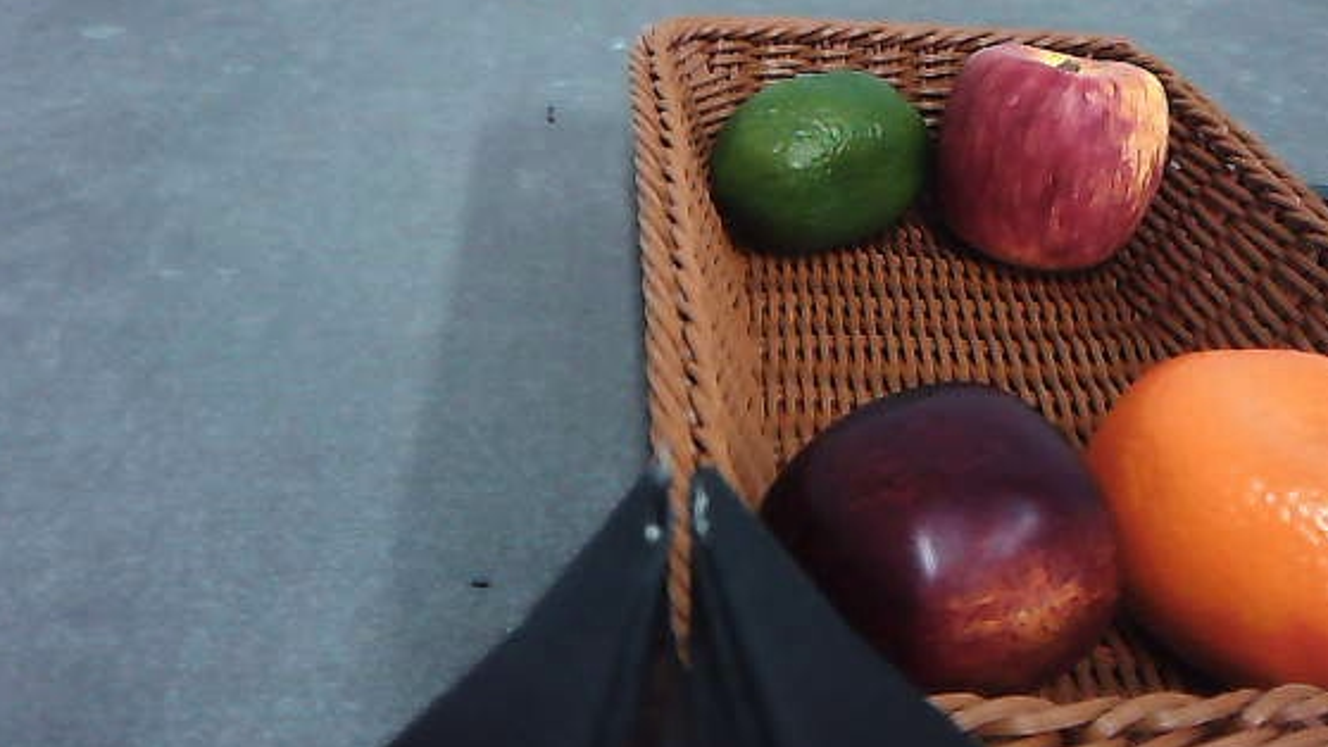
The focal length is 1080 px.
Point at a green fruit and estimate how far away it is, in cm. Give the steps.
Pixel: (819, 160)
Edges: (713, 176), (928, 145)
Apparent size = √((928 - 713)² + (176 - 145)²) = 217 px
Physical size ≈ 7.2 cm
Distance = focal length · physical size / apparent size = 1080 · 7.2 / 217 = 35.8 cm
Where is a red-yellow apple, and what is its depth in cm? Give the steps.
Pixel: (1053, 139)
Edges: (940, 140), (1161, 180)
Apparent size = √((1161 - 940)² + (180 - 140)²) = 225 px
Physical size ≈ 6.8 cm
Distance = focal length · physical size / apparent size = 1080 · 6.8 / 225 = 32.6 cm
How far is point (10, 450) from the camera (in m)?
0.281
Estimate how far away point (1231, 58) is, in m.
0.583
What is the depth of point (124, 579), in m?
0.251
